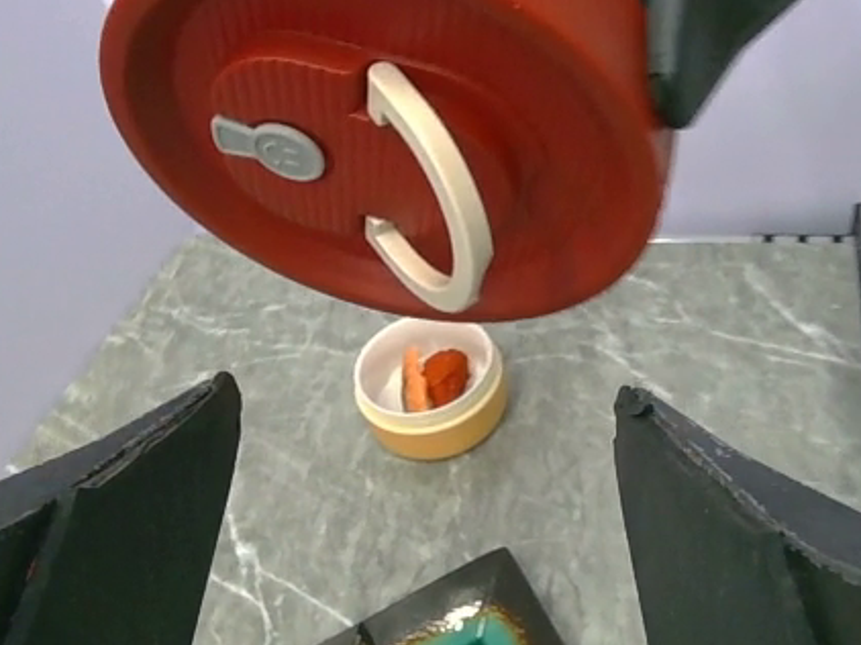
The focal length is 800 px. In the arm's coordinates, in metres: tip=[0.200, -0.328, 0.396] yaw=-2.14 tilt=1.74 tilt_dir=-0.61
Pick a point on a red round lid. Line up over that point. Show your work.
Red round lid: pixel (370, 66)
Where the gripper would land: below the picture
Error right in the picture ≈ 0.003 m
Error up in the picture ≈ 0.030 m
Picture right, in the arm's axes = (cos(yaw), sin(yaw)) = (cos(-2.14), sin(-2.14)) = (-0.539, -0.842)
Picture up, in the arm's axes = (-sin(yaw), cos(yaw)) = (0.842, -0.539)
Move = error right × picture right + error up × picture up = 0.003 × (-0.539, -0.842) + 0.030 × (0.842, -0.539) = (0.024, -0.019) m
Goal = tip + move = (0.200, -0.328) + (0.024, -0.019) = (0.224, -0.347) m
Distance to move = √(0.024² + (-0.019)²) = 0.031 m
Lined up before the move (within 0.02 m)? 0.031 ≥ 0.02, so no
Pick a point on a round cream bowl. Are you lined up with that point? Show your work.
Round cream bowl: pixel (425, 435)
Where the gripper would land: below the picture
Error right in the picture ≈ -0.092 m
Error up in the picture ≈ 0.284 m
Picture right, in the arm's axes = (cos(yaw), sin(yaw)) = (cos(-2.14), sin(-2.14)) = (-0.539, -0.842)
Picture up, in the arm's axes = (-sin(yaw), cos(yaw)) = (0.842, -0.539)
Move = error right × picture right + error up × picture up = -0.092 × (-0.539, -0.842) + 0.284 × (0.842, -0.539) = (0.289, -0.076) m
Goal = tip + move = (0.200, -0.328) + (0.289, -0.076) = (0.489, -0.404) m
Distance to move = √(0.289² + (-0.076)²) = 0.299 m
Lined up (within 0.02 m)? 0.299 ≥ 0.02, so no
